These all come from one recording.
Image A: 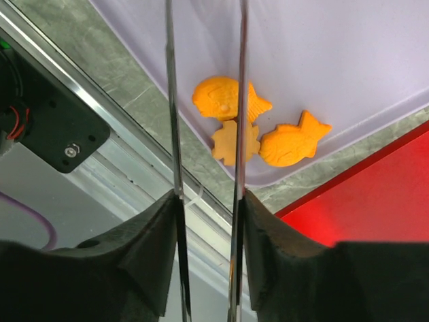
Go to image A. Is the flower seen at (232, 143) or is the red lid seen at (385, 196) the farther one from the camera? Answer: red lid
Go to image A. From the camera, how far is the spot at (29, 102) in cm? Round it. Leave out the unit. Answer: 22
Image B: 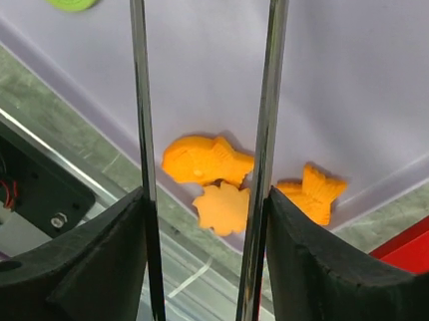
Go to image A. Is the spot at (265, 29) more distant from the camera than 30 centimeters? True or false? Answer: false
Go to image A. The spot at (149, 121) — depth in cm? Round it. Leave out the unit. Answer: 24
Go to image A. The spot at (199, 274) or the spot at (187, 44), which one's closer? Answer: spot at (187, 44)
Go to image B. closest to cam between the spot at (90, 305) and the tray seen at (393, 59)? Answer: spot at (90, 305)
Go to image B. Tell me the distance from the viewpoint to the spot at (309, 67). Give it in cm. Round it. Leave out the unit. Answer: 22
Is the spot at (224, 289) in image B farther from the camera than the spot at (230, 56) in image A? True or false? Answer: true
